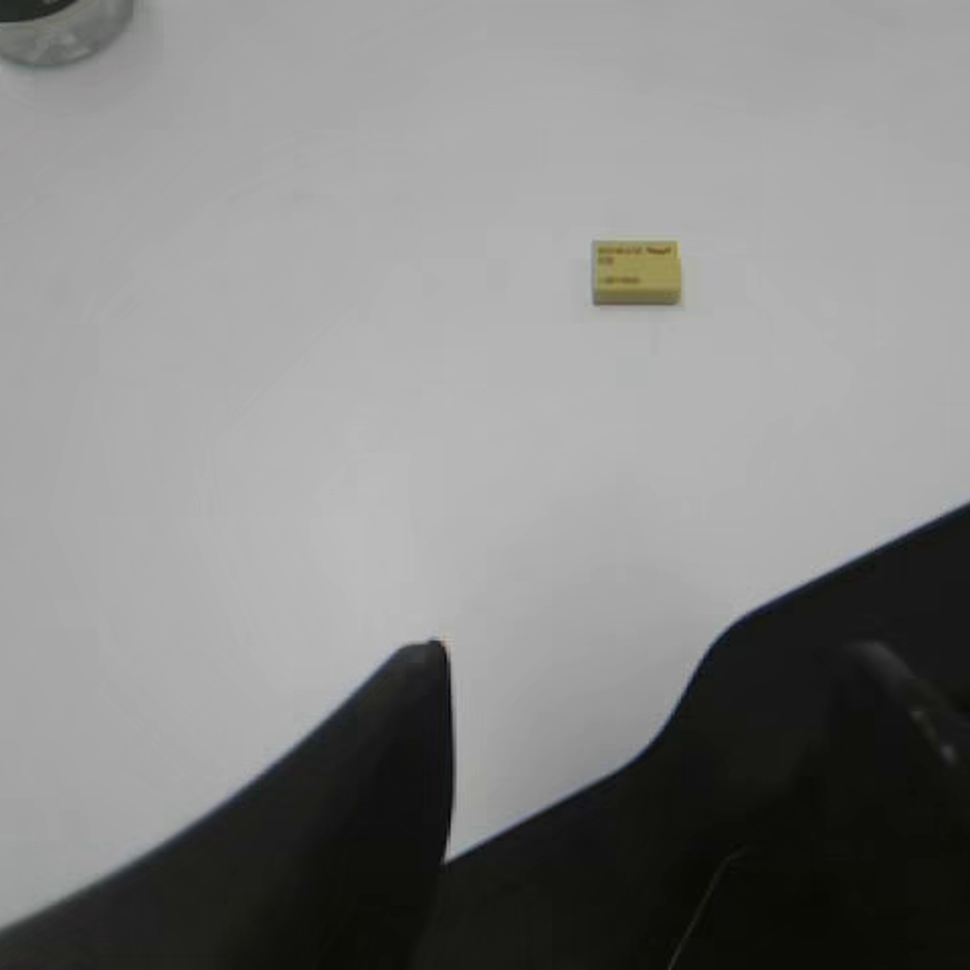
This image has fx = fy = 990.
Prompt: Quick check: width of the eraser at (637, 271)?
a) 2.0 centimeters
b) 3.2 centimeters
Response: b) 3.2 centimeters

